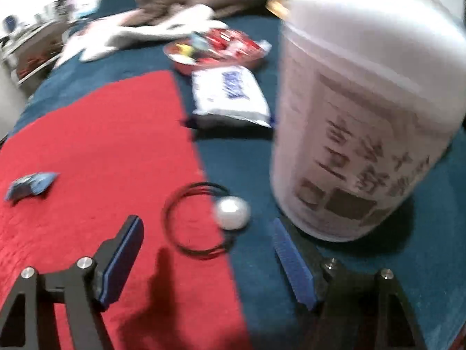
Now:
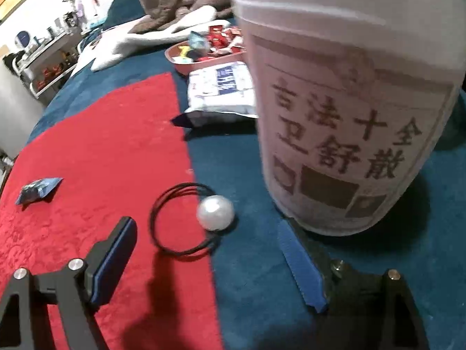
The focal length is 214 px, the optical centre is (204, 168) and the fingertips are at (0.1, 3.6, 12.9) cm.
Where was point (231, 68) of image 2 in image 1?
[236, 73]
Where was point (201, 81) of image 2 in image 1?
[206, 83]
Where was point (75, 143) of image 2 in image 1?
[69, 136]
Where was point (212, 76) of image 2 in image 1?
[218, 79]
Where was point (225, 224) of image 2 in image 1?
[243, 224]
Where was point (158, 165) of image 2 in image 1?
[166, 164]
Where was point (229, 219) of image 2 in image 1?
[246, 219]
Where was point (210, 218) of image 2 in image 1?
[228, 218]
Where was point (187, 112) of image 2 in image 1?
[198, 114]
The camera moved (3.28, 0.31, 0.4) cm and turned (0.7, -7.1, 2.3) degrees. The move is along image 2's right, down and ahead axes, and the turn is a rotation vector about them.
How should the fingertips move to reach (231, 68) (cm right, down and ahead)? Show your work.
Match in image 1: (236, 73)
Lens distortion: small
Without the rotation = (236, 73) rotated by (-0.7, 7.1, -2.3) degrees = (260, 72)
Parallax in x = 260 - 231 = 29 px
Pixels from centre = 260 - 204 = 56 px
Depth = (focal length * move right - pixels from centre * move ahead) / parallax = (214 * 3.28 - 56 * 0.4) / 29 = (701.92 - 22.4) / 29 = 679.52 / 29 = 23.4 cm
Right of the camera ~ 3.1 cm
Down from the camera ~ -11.9 cm
From the fingertips = (right, down, depth) - fingertips = (3.1, -11.9, 23.4) - (0.1, 3.6, 12.9) = (3.0, -15.5, 10.5) cm
Between the fingers? no
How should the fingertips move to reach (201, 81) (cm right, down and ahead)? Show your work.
Match in image 1: (206, 83)
Lens distortion: small
Without the rotation = (206, 83) rotated by (-0.7, 7.1, -2.3) degrees = (229, 85)
Parallax in x = 229 - 201 = 28 px
Pixels from centre = 229 - 204 = 25 px
Depth = (focal length * move right - pixels from centre * move ahead) / parallax = (214 * 3.28 - 25 * 0.4) / 28 = (701.92 - 10) / 28 = 691.92 / 28 = 24.7 cm
Right of the camera ~ -0.4 cm
Down from the camera ~ -10.7 cm
From the fingertips = (right, down, depth) - fingertips = (-0.4, -10.7, 24.7) - (0.1, 3.6, 12.9) = (-0.5, -14.3, 11.8) cm
Between the fingers? no
